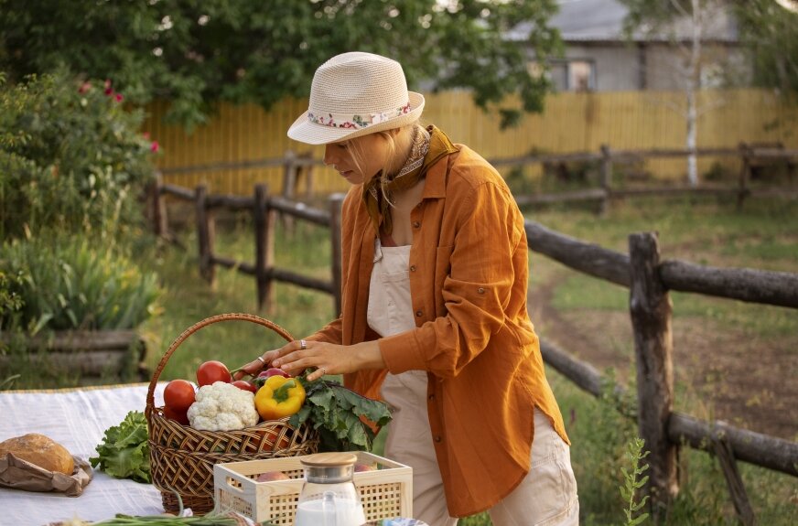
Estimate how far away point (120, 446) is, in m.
3.35
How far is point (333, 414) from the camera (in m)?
2.73
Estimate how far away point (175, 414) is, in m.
2.78
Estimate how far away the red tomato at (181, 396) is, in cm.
275.6
